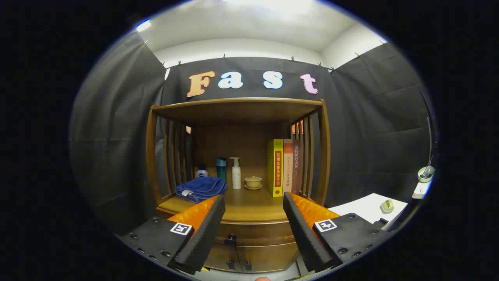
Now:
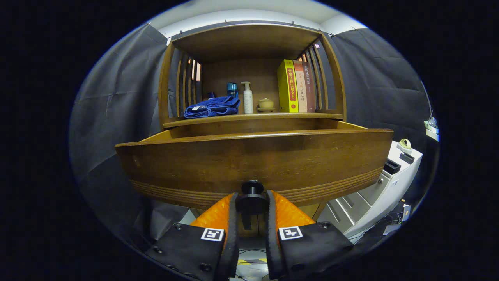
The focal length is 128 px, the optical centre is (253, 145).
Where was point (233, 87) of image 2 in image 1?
[221, 164]
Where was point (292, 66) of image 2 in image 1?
[281, 147]
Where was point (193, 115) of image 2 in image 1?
[183, 197]
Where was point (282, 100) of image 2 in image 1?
[269, 179]
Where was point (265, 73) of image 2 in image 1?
[256, 143]
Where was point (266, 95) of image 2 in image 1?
[254, 171]
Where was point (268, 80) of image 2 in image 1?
[258, 151]
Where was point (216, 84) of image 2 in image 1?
[205, 155]
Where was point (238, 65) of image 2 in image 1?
[229, 133]
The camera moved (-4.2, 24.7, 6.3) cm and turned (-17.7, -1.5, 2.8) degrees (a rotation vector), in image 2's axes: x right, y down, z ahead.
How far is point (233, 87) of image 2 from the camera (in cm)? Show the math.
Match in image 1: (221, 164)
Lens distortion: too large to triangulate
Depth by eye ≈ 58.2 cm
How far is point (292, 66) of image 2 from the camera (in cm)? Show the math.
Match in image 1: (281, 147)
Lens distortion: too large to triangulate
Depth by eye ≈ 44.4 cm
